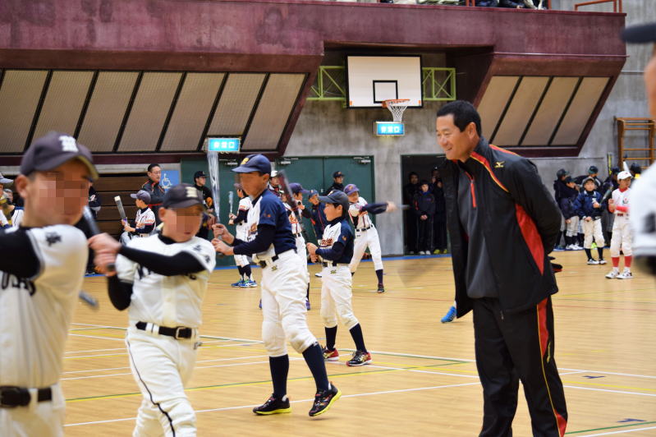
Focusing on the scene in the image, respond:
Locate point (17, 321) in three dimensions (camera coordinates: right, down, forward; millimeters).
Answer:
(-1140, 378, 3537)

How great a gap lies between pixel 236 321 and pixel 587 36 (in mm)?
20701

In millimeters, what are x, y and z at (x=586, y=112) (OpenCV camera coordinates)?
(9174, -3771, 34156)

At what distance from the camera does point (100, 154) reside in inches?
1104

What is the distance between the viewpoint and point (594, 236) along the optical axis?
2797 cm

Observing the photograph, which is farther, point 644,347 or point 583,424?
point 644,347

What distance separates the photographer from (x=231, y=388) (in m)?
9.98

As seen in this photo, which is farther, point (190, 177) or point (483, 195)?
point (190, 177)

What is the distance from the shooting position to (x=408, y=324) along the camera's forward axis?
14.9 meters

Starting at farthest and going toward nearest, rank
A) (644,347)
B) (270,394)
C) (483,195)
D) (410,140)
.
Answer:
(410,140), (644,347), (270,394), (483,195)

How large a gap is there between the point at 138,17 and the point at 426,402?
19.1m

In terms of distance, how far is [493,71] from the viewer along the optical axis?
3080 centimetres

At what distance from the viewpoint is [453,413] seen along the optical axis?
833 centimetres

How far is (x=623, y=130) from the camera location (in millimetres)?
35250

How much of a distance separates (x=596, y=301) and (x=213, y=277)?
12.1 m

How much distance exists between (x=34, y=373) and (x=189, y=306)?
205cm

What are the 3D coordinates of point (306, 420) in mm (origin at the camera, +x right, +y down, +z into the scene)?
(-187, 1773, 8438)

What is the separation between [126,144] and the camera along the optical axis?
28.1m

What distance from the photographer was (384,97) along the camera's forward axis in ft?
103

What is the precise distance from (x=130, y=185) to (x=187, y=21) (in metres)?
5.22

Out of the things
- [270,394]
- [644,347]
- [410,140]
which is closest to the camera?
[270,394]

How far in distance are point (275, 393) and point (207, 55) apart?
1916cm

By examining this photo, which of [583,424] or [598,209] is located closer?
[583,424]
